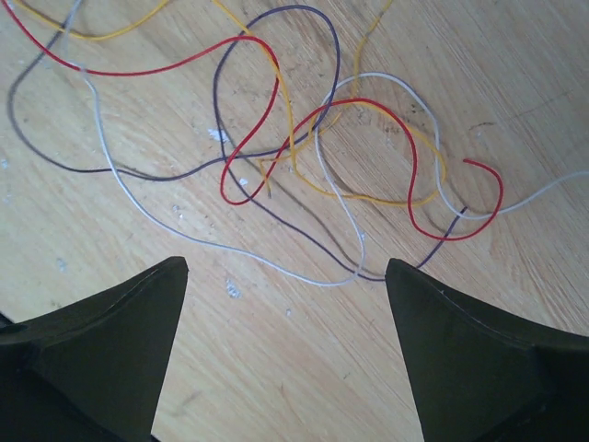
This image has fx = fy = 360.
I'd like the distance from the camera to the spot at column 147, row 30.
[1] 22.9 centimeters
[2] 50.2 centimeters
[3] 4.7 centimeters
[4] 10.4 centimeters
[1]
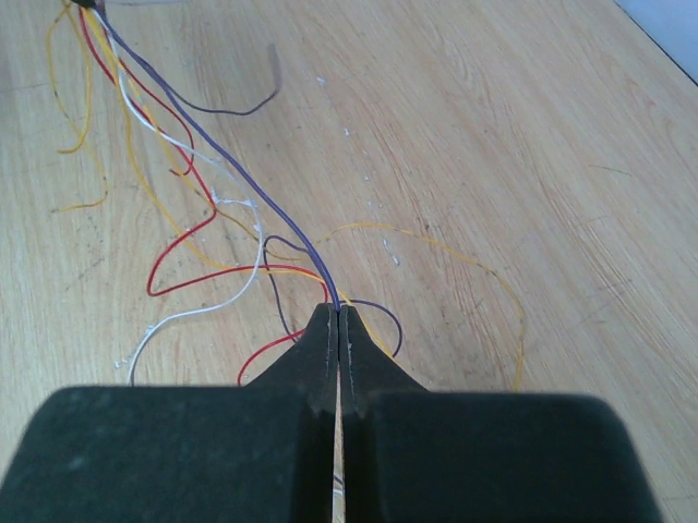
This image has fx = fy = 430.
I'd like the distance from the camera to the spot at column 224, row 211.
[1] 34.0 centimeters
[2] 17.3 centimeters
[1]
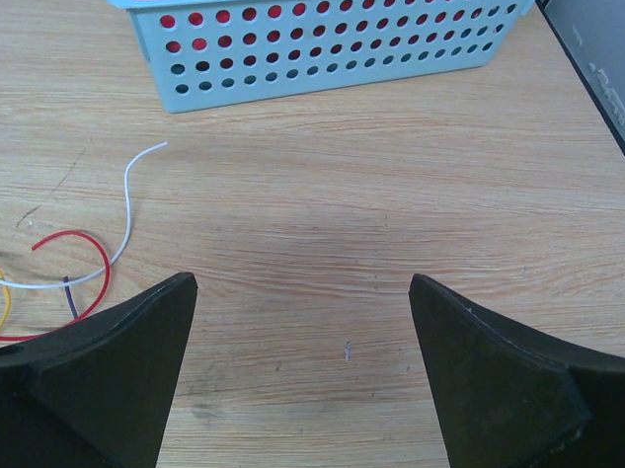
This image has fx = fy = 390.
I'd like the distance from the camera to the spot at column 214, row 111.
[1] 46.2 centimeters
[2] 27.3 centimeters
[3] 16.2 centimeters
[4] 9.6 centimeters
[2]
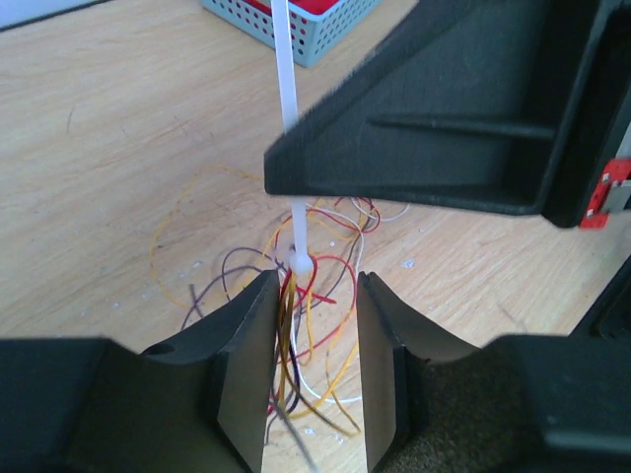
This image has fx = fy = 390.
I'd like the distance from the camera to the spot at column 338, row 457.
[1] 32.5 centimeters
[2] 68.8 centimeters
[1]
